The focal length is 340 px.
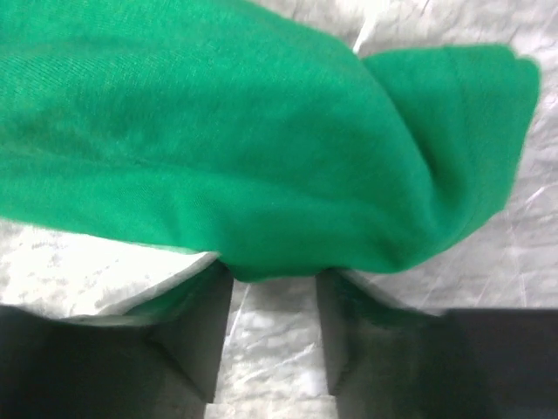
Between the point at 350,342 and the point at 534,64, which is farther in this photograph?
the point at 534,64

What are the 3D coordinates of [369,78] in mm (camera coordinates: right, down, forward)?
(29, -45, 120)

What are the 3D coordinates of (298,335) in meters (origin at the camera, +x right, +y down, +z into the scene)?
(0.006, 0.060, 0.161)

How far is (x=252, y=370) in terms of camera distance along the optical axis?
0.548 ft

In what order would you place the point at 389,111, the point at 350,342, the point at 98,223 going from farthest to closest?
the point at 98,223
the point at 389,111
the point at 350,342

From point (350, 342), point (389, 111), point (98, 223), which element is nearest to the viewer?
point (350, 342)

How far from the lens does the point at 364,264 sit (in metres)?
0.146

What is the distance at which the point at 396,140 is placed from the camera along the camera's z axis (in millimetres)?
123

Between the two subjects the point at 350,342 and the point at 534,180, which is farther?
the point at 534,180

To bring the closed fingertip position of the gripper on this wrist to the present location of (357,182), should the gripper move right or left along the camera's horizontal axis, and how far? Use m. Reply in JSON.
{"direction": "right", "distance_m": 0.032}

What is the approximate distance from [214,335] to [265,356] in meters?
0.061

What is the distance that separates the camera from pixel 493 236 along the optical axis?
0.146 m

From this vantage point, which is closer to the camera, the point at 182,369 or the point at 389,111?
the point at 182,369

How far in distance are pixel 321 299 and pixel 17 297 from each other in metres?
0.148

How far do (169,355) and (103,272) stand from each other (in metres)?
0.106

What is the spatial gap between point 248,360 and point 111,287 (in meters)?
0.074

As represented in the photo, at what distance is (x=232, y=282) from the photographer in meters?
0.150

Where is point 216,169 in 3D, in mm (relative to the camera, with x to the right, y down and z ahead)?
(-27, -15, 134)

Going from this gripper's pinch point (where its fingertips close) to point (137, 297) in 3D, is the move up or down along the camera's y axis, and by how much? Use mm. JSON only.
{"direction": "down", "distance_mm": 24}

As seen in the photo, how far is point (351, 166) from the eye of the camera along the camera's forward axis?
0.128 metres

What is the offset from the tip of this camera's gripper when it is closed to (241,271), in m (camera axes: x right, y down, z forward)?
(-0.014, 0.010, 0.001)

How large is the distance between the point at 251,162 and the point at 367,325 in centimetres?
8.4

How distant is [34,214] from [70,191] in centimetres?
2.3

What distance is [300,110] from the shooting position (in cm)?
12.1

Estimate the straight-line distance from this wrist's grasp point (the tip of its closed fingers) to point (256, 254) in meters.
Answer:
0.008

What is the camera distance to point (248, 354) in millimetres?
165

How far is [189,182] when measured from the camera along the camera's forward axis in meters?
0.136
